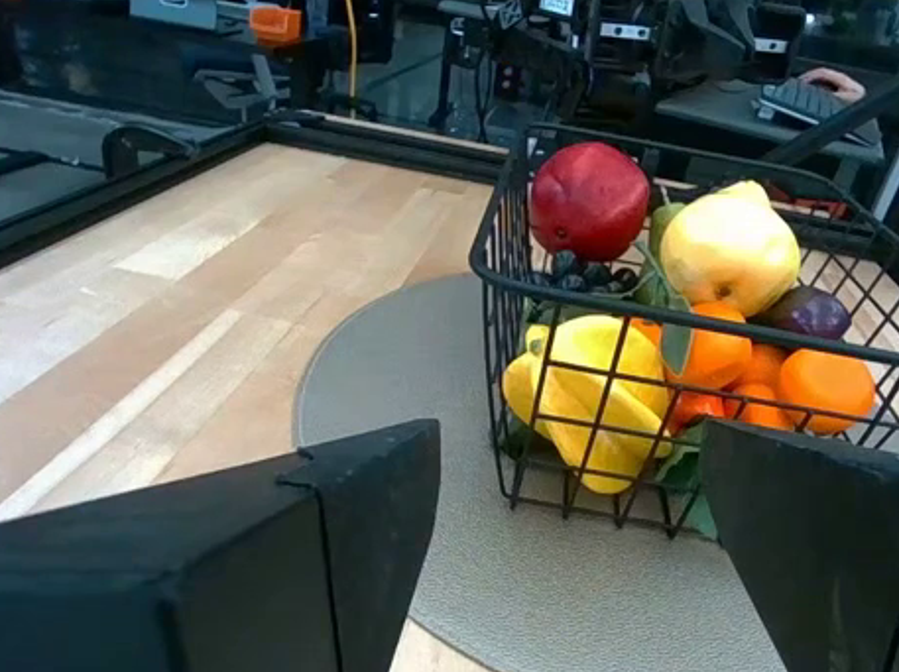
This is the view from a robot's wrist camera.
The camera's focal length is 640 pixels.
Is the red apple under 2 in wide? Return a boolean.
false

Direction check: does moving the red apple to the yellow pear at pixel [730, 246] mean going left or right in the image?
right

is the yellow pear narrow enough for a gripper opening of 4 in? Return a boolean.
true

